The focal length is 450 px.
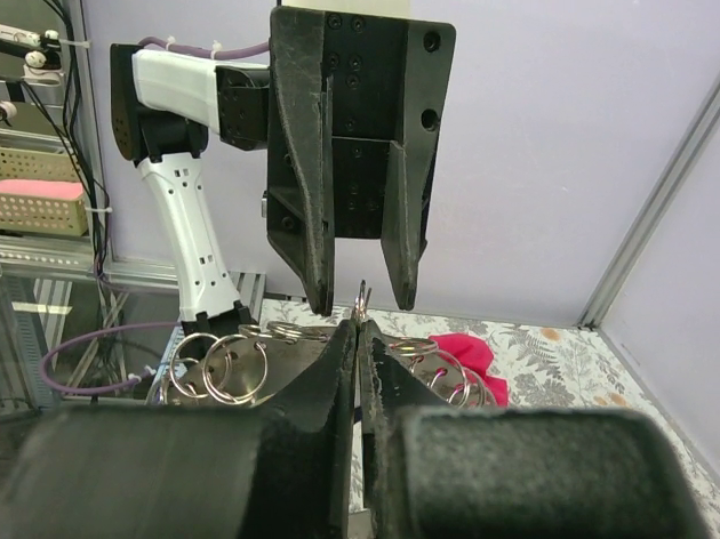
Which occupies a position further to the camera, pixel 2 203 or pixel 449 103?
pixel 2 203

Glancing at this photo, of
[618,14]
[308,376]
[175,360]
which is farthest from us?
[618,14]

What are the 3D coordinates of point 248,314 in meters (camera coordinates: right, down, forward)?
(-0.139, 0.056, 0.557)

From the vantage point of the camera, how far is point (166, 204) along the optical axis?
511 mm

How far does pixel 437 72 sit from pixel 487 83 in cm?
60.6

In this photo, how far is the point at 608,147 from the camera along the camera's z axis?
798 millimetres

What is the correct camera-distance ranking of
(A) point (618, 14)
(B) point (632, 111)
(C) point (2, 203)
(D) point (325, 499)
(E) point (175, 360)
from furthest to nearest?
(C) point (2, 203)
(B) point (632, 111)
(A) point (618, 14)
(E) point (175, 360)
(D) point (325, 499)

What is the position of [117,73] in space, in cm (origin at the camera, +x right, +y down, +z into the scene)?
(-25.0, -20.2, 45.8)

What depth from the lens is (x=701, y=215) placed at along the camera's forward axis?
774 mm

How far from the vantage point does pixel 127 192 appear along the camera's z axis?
0.775 metres

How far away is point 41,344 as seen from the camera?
853 mm

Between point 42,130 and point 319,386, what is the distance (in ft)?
4.579

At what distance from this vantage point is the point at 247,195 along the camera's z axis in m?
0.799

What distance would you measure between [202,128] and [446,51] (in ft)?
1.345

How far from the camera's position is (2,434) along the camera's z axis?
3.105ft

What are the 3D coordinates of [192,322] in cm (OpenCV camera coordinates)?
(-19.7, 6.2, 52.5)

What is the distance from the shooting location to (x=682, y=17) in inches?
27.31

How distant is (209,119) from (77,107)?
0.439 metres

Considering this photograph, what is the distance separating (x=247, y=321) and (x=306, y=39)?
42.5cm

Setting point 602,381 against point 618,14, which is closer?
point 618,14

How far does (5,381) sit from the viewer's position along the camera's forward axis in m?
0.881

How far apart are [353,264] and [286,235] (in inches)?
26.70

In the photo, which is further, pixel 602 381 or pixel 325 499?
pixel 602 381
